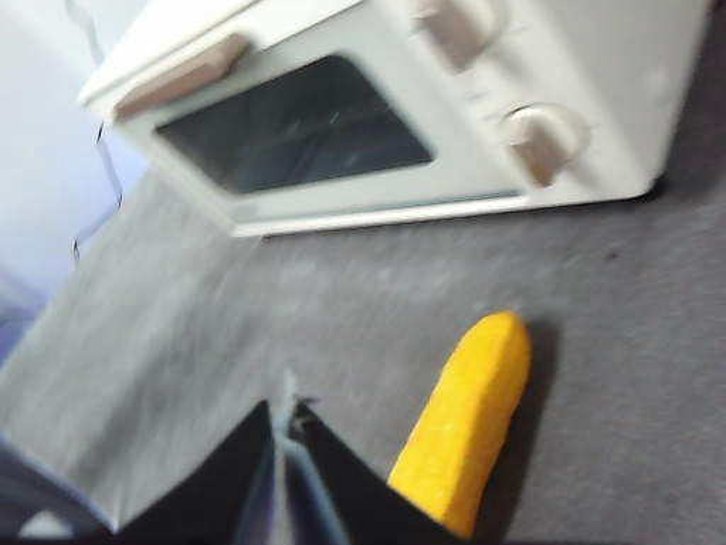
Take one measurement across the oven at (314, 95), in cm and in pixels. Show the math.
Physical span ≈ 39.2 cm
Opposite edges: (78, 95), (685, 95)
Span in the image = 685 - 78 = 607 px
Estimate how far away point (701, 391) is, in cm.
26.4
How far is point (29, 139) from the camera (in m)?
1.677
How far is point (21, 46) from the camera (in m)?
1.592
